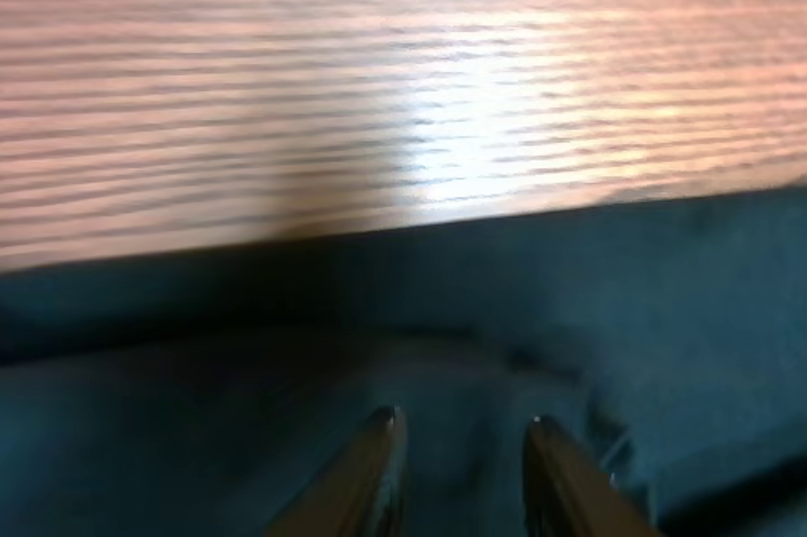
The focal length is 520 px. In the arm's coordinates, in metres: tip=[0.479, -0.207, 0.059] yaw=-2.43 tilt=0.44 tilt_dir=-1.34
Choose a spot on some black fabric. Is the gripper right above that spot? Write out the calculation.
Black fabric: at (753, 321)
Going straight down, the gripper lands at: (425, 357)
Offset right in the image ≈ 0.109 m
Offset up in the image ≈ 0.005 m
Image right, in the arm's axes = (cos(yaw), sin(yaw)) = (cos(-2.43), sin(-2.43)) = (-0.757, -0.653)
Image up, in the arm's axes = (-sin(yaw), cos(yaw)) = (0.653, -0.757)
Move = offset right × image right + offset up × image up = 0.109 × (-0.757, -0.653) + 0.005 × (0.653, -0.757) = (-0.079, -0.075) m
Target = tip + move = (0.479, -0.207) + (-0.079, -0.075) = (0.400, -0.282) m
Length of the move = √((-0.079)² + (-0.075)²) = 0.109 m
Lined up (within 0.02 m)? 0.109 ≥ 0.02, so no
